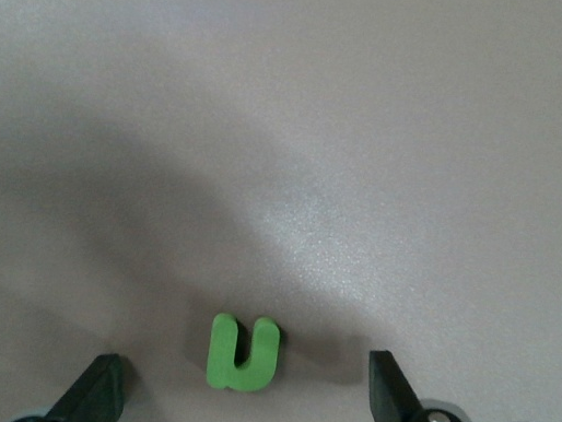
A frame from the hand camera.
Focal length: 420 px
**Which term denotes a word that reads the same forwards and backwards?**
A palindrome.

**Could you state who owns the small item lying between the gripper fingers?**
The photograph does not reveal who owns it.

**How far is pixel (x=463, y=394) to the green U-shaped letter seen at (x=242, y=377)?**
About 3.4 inches.

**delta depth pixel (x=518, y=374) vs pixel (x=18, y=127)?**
About 1.1 inches.

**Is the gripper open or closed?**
The gripper is open, with its two fingers well apart.

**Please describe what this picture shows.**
The picture shows a small green U-shaped piece resting on a plain greyish surface, with two dark gripper fingers at the bottom edge and soft shadows on the left.

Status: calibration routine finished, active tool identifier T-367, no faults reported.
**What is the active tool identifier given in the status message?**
It is T-367.

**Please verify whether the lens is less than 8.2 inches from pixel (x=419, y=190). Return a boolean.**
True

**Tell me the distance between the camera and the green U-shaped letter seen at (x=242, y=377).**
About 5.6 inches.

